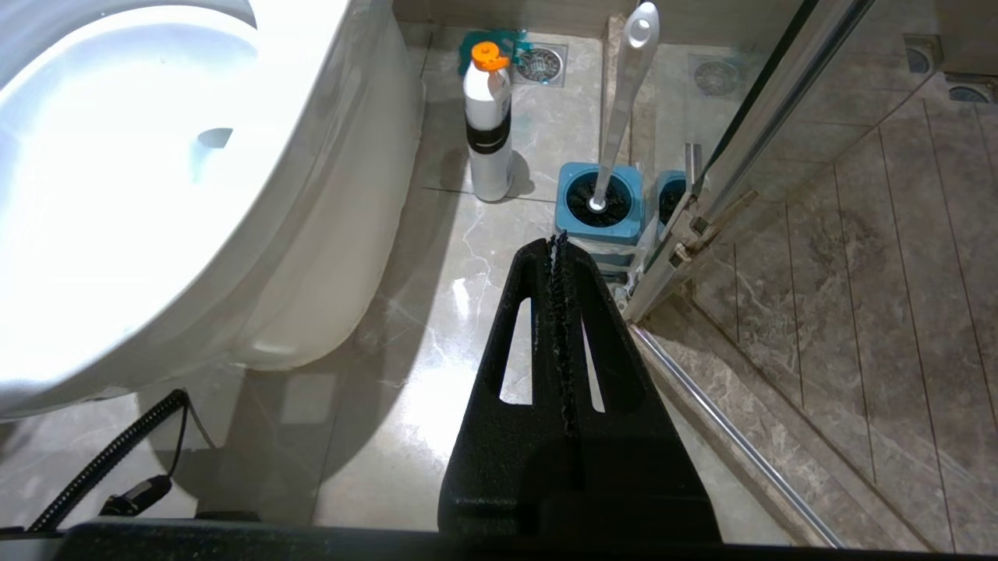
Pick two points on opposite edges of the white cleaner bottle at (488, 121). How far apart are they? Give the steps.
Real size ≈ 5.8 cm
Edges: (466, 123), (510, 120)
Size in the image = sqrt((510 - 466)^2 + (123 - 120)^2) = 44 px
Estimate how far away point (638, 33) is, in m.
0.366
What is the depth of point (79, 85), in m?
0.505
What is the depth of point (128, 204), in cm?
52.9
